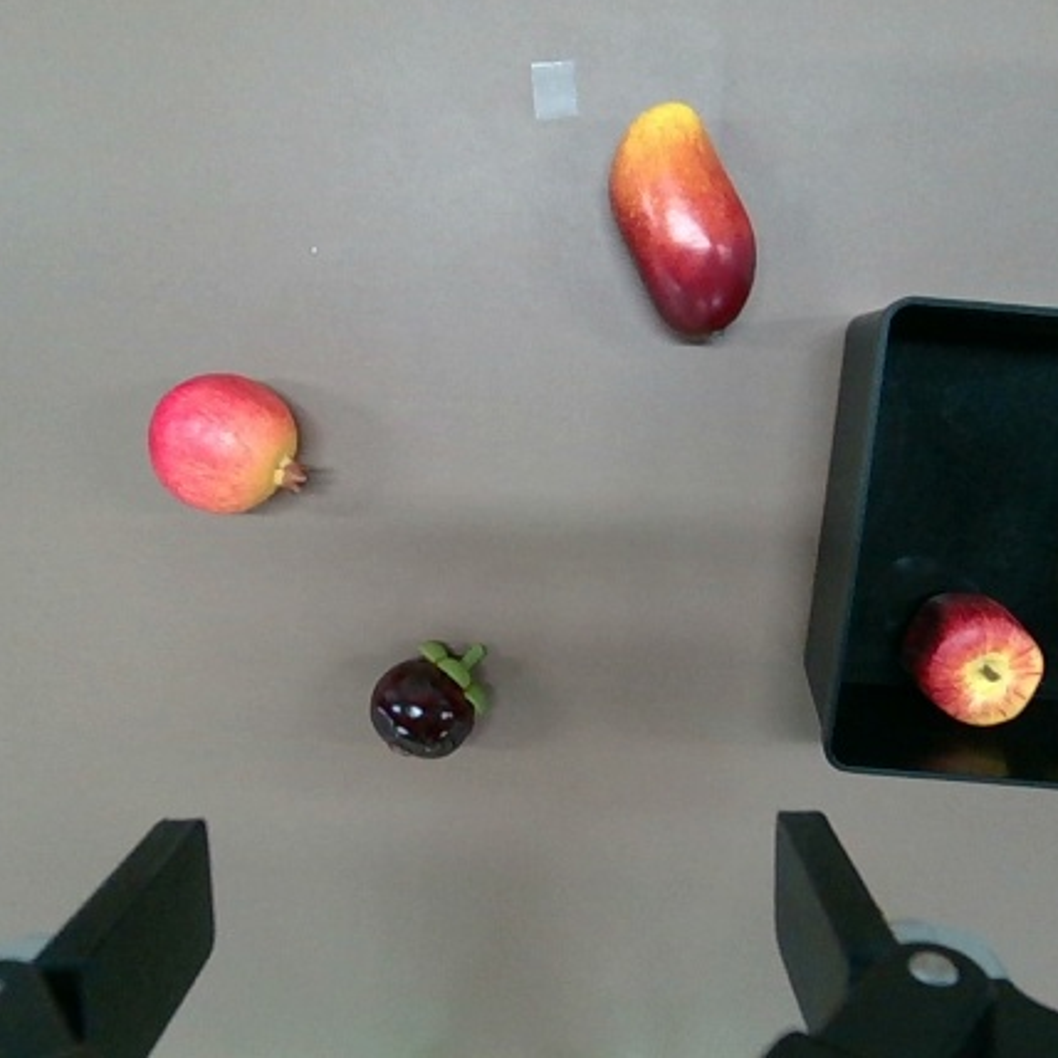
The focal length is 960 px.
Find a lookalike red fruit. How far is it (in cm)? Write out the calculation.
Location: (223, 433)
Endpoints: (150, 461), (294, 425)
Apparent size = √((294 - 150)² + (461 - 425)²) = 148 px
True size ≈ 7.7 cm
Depth = focal length × true size / apparent size = 960 × 7.7 / 148 = 49.9 cm
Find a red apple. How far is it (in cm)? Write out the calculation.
Location: (972, 656)
Endpoints: (931, 698), (1013, 616)
Apparent size = √((1013 - 931)² + (698 - 616)²) = 116 px
True size ≈ 6.4 cm
Depth = focal length × true size / apparent size = 960 × 6.4 / 116 = 53.0 cm
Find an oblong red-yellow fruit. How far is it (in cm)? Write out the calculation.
Location: (681, 216)
Endpoints: (633, 123), (731, 320)
Apparent size = √((731 - 633)² + (320 - 123)²) = 220 px
True size ≈ 11.3 cm
Depth = focal length × true size / apparent size = 960 × 11.3 / 220 = 49.3 cm
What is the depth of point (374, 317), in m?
0.552
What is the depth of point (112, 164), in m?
0.542
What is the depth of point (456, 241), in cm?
54.2
